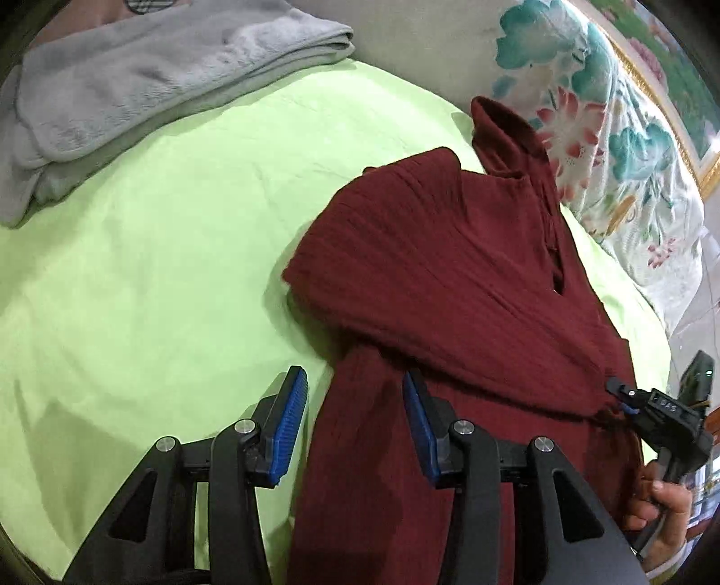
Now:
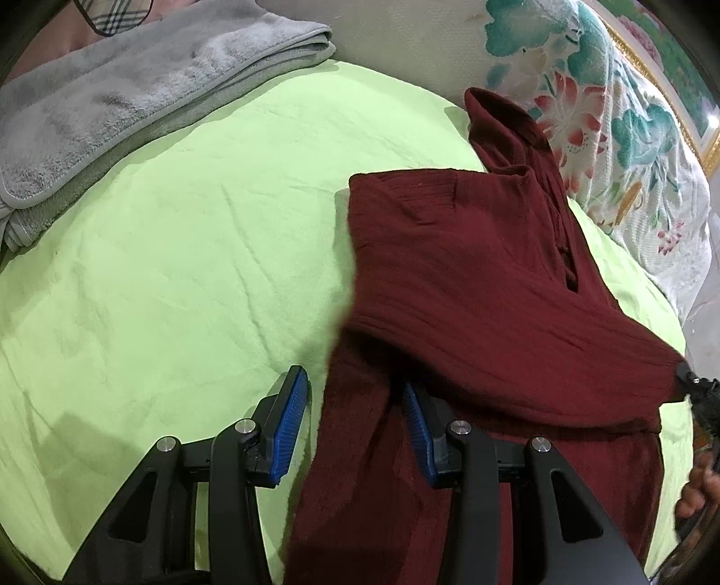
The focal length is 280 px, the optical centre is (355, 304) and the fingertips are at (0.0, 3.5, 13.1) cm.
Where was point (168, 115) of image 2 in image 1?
[202, 95]
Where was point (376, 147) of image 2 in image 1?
[389, 143]
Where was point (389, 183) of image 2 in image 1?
[401, 177]
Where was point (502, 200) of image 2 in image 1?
[498, 200]
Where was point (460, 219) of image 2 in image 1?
[458, 215]
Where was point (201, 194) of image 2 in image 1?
[233, 169]
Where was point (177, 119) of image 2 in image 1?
[210, 100]
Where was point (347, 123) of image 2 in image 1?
[364, 119]
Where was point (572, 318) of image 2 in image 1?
[555, 311]
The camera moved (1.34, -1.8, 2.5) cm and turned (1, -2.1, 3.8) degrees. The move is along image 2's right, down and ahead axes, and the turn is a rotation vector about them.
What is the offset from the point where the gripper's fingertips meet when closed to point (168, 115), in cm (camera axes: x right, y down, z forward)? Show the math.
Same point in image 1: (202, 95)
Lens distortion: too large to triangulate
Estimated depth: about 16.2 cm
Right of the camera: about -16.6 cm
Down from the camera: about -16.7 cm
Offset = (right, down, depth) - fingertips = (-16.6, -16.7, 16.2) - (0.0, 3.5, 13.1) = (-16.6, -20.2, 3.1) cm
Between the fingers? no
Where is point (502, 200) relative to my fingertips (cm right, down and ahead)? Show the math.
Same point in image 1: (498, 200)
Lens distortion: too large to triangulate
Estimated depth: about 22.4 cm
Right of the camera: about 13.9 cm
Down from the camera: about -9.9 cm
Offset = (right, down, depth) - fingertips = (13.9, -9.9, 22.4) - (0.0, 3.5, 13.1) = (13.9, -13.4, 9.3) cm
Between the fingers? no
